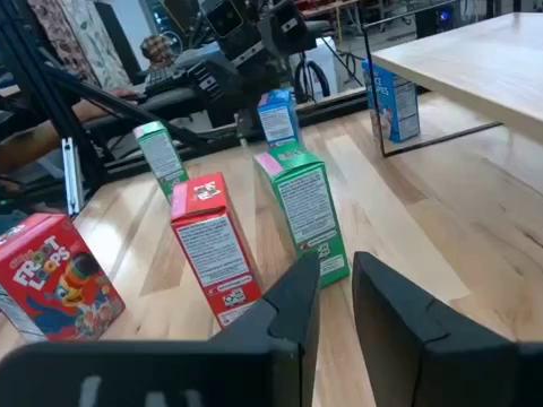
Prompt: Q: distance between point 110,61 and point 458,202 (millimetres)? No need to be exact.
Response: 5596 mm

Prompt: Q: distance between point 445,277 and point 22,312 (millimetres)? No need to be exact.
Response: 354 mm

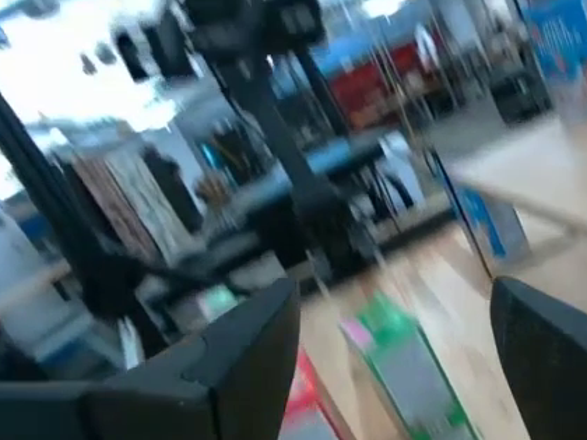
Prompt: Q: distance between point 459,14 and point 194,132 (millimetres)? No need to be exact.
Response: 2994 mm

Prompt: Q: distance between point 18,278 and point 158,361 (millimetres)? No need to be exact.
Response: 4575 mm

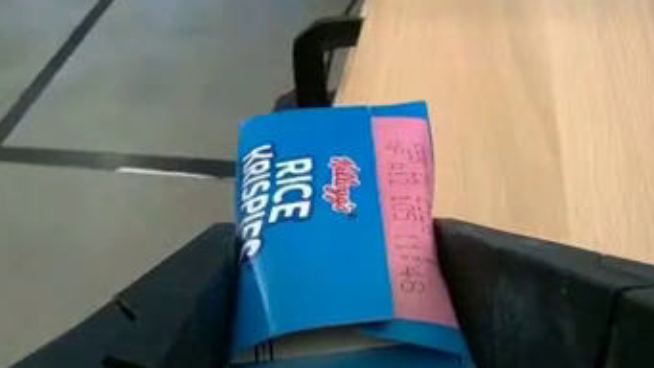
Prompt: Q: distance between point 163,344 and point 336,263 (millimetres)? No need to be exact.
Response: 34 mm

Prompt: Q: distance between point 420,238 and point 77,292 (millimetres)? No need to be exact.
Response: 1595 mm

